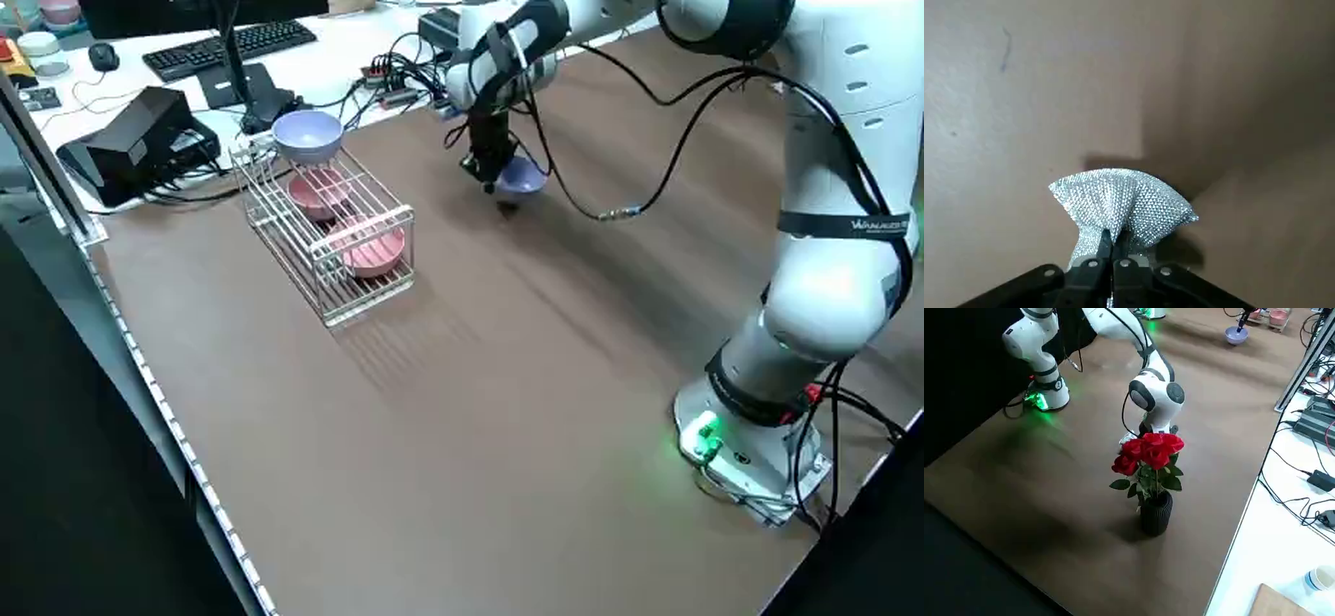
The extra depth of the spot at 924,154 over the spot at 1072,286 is 66mm.
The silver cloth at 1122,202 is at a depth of 138mm.
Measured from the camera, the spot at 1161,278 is 98mm away.
